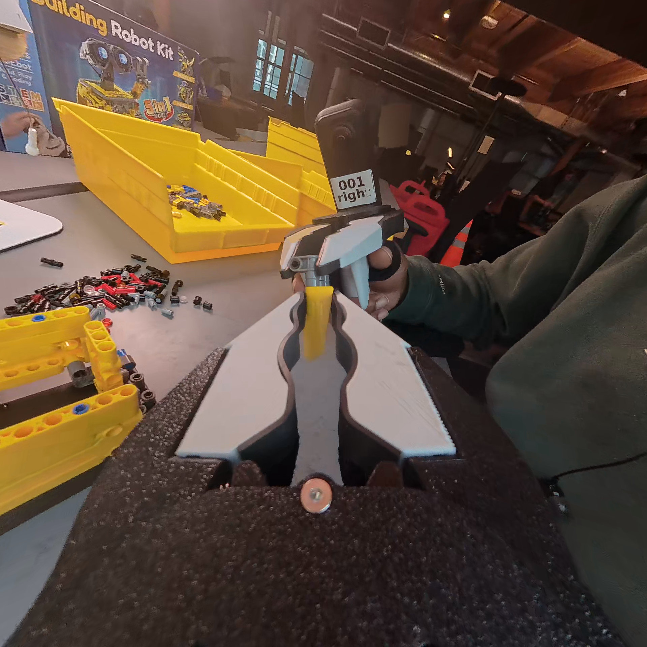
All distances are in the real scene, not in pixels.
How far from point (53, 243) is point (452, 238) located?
1.283 meters

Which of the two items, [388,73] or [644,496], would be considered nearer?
[644,496]

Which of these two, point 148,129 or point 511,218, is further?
point 511,218

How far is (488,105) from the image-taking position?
14.575 ft

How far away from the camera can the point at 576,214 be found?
0.282 m

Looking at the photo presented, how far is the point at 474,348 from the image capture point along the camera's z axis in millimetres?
420

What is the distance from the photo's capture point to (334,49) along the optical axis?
13.493 feet

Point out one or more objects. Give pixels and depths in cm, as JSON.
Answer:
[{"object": "kit box", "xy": [115, 66], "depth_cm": 46.0}, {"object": "grey connector", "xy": [308, 267], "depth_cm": 14.0}]

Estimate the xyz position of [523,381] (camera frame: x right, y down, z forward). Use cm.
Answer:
(17.9, 5.2, 24.2)

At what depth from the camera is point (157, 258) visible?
336 mm

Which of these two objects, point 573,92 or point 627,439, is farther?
point 573,92

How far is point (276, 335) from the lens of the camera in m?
0.102

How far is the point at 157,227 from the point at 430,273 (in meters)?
0.332

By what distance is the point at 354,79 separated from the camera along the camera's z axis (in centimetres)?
436.1

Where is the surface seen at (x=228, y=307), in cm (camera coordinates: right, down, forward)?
(-10.8, -1.8, 30.9)

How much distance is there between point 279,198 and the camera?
44.6cm

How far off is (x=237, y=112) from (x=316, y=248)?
1122mm

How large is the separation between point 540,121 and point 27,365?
6.901 meters
